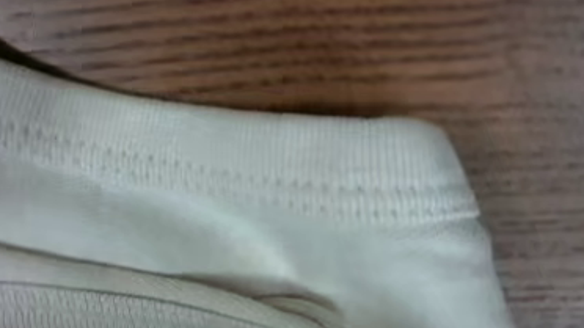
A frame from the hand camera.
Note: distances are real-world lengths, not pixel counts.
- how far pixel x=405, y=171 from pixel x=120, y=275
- 2.1 inches.
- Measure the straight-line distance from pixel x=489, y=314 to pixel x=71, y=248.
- 3.0 inches.
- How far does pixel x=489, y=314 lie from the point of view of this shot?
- 3.5 inches.
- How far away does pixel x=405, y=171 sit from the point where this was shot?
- 3.3 inches.
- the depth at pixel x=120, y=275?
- 3.6 inches.
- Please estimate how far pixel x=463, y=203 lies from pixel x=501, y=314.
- 0.9 inches.
